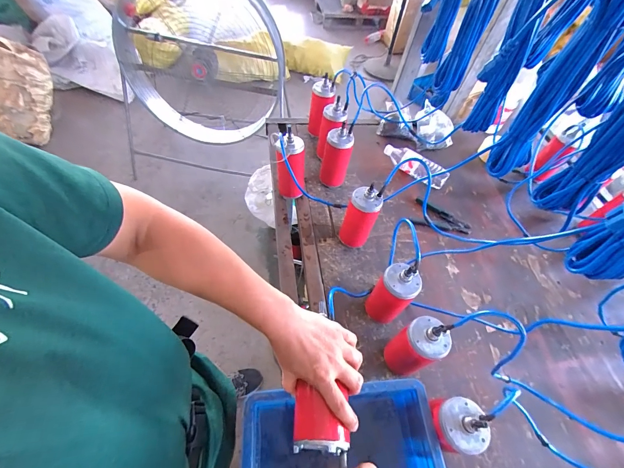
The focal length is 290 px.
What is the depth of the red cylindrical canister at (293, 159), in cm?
82.5
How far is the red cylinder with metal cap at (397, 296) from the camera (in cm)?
63.6
